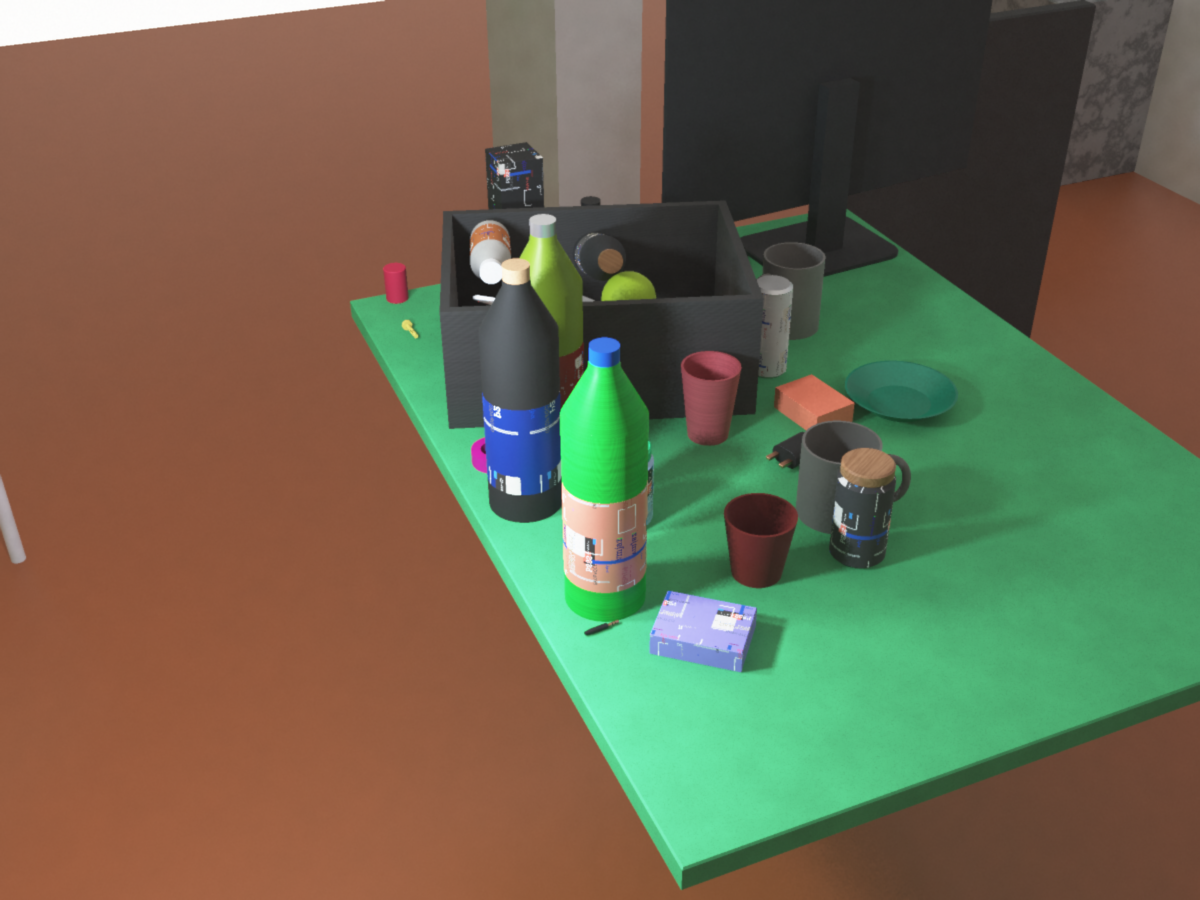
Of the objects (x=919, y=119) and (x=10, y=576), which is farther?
(x=10, y=576)

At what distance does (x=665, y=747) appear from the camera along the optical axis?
4.196 ft

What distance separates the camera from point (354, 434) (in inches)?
119.50

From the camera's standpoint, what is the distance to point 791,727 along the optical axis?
1300 millimetres

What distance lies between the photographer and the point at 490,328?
4.763 feet

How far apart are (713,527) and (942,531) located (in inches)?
10.38

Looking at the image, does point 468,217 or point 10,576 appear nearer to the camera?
point 468,217

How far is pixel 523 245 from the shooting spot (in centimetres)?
191.8

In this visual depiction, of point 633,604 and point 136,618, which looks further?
point 136,618

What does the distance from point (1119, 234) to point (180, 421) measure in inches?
104.12

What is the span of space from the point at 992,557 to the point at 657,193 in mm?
2795

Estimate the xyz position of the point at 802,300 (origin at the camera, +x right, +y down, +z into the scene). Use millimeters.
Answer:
(285, -210, 1894)

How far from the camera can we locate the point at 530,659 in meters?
2.423

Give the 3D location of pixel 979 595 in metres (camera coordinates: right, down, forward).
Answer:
(0.411, 0.158, 1.461)

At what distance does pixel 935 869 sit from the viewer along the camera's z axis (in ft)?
6.682

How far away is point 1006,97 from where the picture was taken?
2.803 m

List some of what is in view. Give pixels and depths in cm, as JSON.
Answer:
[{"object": "cylinder", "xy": [396, 283], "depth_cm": 200.5}, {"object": "bottle", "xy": [489, 250], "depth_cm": 177.5}]

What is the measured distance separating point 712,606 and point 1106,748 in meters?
1.152
